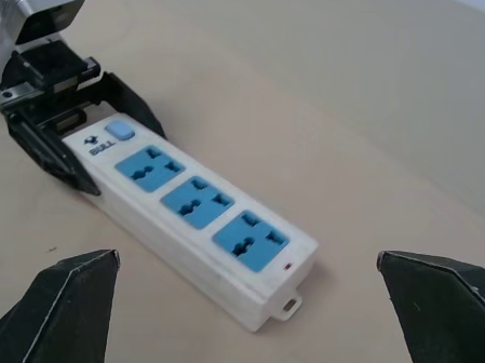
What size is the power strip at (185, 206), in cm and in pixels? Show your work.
Physical size ~ 18.8 cm
Edge pixels: (87, 127), (302, 301)
Size in the image = sqrt((302 - 87)**2 + (301 - 127)**2) = 277 px
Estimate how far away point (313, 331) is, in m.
0.25
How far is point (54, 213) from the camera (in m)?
0.29
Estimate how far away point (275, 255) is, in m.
0.24
